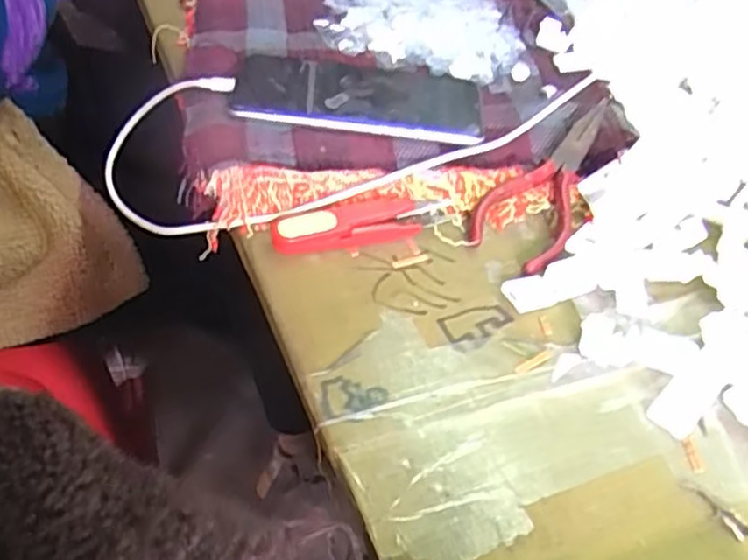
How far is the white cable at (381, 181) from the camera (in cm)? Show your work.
Opposite edges: (113, 138), (594, 83)
Actual span parallel to the image plane ≈ 29.6 cm
Apparent span = √((594 − 113)² + (138 − 83)²) = 484 px
Focal length ≈ 700 px
Distance = focal length × actual span / apparent span = 700 × 29.6 / 484 = 42.8 cm
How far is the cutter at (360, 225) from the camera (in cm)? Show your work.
Opposite edges: (270, 234), (450, 204)
Actual span parallel to the image plane ≈ 10.4 cm
Apparent span = √((450 − 270)² + (234 − 204)²) = 182 px
Distance = focal length × actual span / apparent span = 700 × 10.4 / 182 = 40.0 cm
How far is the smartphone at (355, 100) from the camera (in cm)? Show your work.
Opposite edges: (234, 82), (480, 113)
Actual span parallel to the image plane ≈ 16.4 cm
Apparent span = √((480 − 234)² + (113 − 82)²) = 248 px
Distance = focal length × actual span / apparent span = 700 × 16.4 / 248 = 46.3 cm
